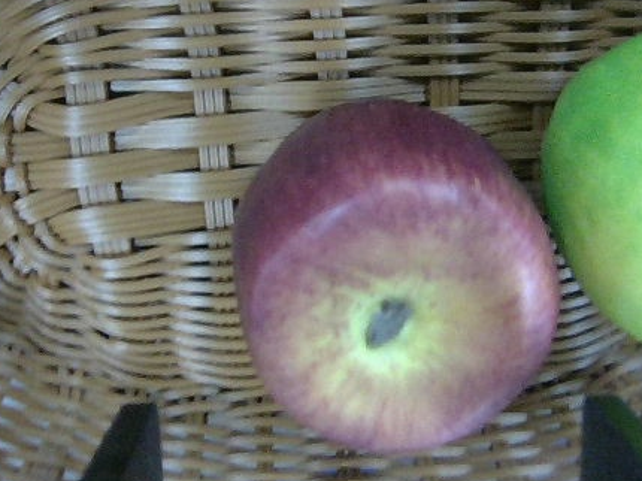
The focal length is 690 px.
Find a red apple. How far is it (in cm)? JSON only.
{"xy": [396, 274], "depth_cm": 13.9}
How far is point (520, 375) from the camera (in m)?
0.15
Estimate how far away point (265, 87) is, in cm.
19.1
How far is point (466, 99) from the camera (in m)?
0.20
